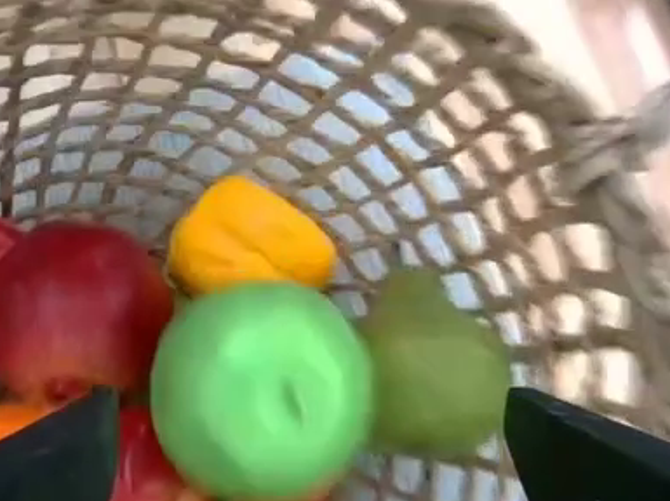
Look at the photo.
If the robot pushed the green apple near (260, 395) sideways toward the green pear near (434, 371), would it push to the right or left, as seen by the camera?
Right
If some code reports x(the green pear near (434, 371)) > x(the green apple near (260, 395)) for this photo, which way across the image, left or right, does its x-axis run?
Right
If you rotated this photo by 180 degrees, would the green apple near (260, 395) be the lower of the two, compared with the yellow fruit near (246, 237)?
No
